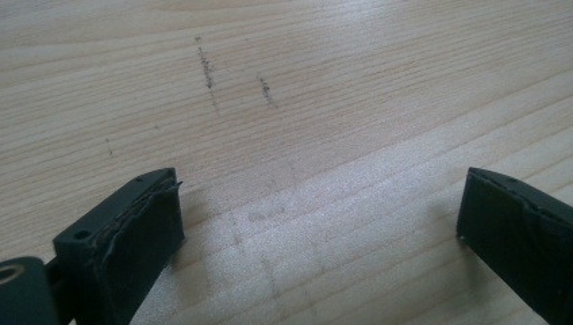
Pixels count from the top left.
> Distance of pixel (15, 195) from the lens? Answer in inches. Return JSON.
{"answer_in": 4.1}
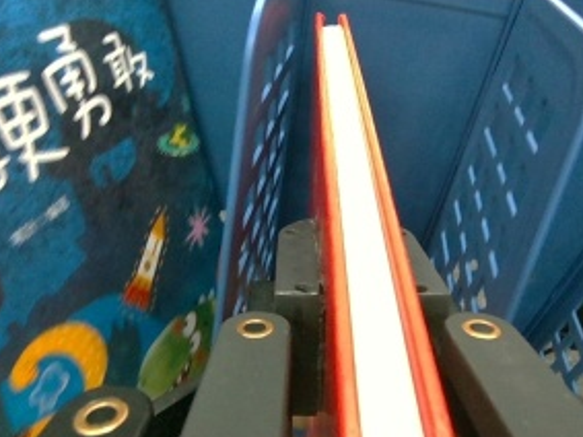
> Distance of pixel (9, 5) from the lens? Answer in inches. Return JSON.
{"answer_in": 4.9}
